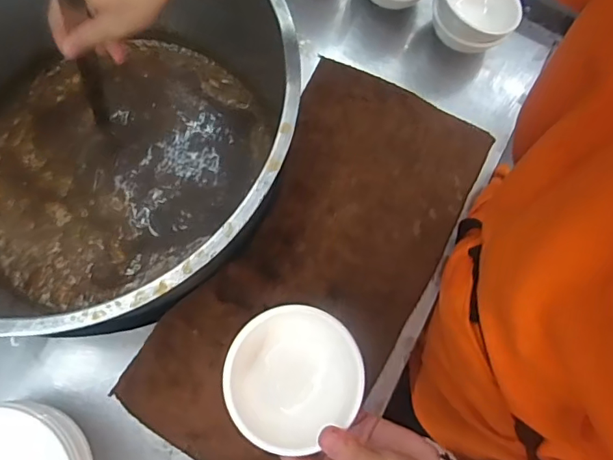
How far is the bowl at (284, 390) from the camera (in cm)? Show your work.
Opposite edges: (293, 304), (293, 457)
Physical size ≈ 11.8 cm
Size in the image = 457 − 304 = 153 px
Focal length ≈ 490 px
Depth = focal length × physical size ÷ size in the image = 490 × 11.8 ÷ 153 = 37.8 cm
